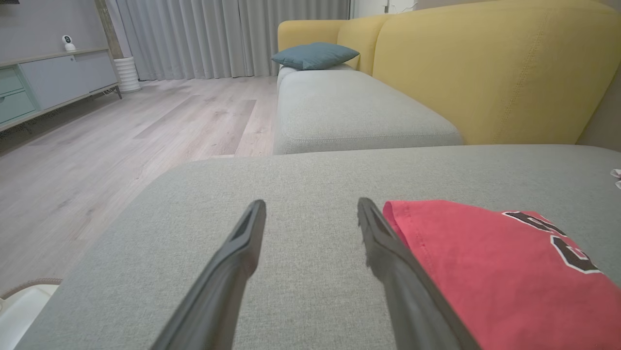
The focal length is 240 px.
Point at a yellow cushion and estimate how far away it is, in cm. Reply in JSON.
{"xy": [505, 62], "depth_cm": 58.5}
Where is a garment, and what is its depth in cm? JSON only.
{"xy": [531, 295], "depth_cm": 18.4}
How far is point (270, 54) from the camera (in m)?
3.366
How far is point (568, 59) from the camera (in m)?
0.523
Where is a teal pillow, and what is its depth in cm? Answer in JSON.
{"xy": [318, 55], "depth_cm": 159.9}
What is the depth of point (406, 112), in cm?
75.4
